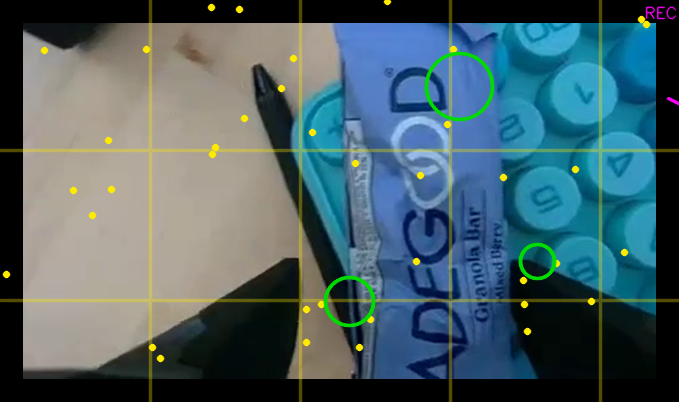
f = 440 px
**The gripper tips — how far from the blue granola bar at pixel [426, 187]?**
around 1.1 inches

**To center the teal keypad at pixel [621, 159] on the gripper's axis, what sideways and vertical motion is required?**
2.0 inches right, 1.2 inches up

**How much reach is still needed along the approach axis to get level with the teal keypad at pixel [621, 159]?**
around 0.3 inches

